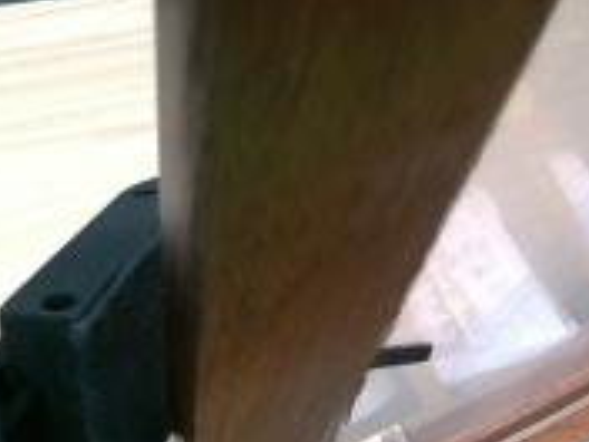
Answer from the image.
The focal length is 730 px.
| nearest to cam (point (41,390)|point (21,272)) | point (41,390) |
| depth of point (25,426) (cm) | 7.2 |
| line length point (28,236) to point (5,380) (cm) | 21.1 |
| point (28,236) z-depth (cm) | 27.6 |
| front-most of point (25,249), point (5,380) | point (5,380) |
